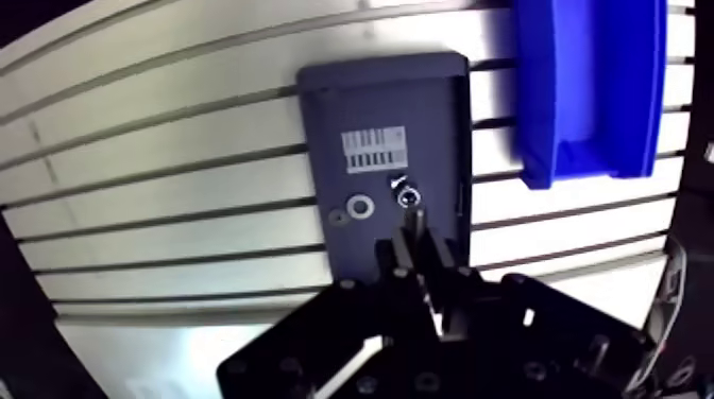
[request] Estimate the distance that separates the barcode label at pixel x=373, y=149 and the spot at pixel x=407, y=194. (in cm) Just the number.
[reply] 4.9
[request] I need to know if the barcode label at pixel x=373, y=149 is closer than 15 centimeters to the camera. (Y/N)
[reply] N.
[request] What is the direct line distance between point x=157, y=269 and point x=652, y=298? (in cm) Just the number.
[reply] 59.5
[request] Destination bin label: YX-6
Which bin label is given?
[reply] Bin label YX-6
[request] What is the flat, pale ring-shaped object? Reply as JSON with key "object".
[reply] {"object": "washer"}
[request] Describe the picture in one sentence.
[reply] A dark gripper reaches over a grey tray holding a few small metal parts and a barcode sticker, with a blue bin beside it on a slatted surface.
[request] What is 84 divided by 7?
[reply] 84 divided by 7 is 12.
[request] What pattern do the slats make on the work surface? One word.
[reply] Stripes
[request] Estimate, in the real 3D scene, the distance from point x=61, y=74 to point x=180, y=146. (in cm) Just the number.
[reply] 14.6
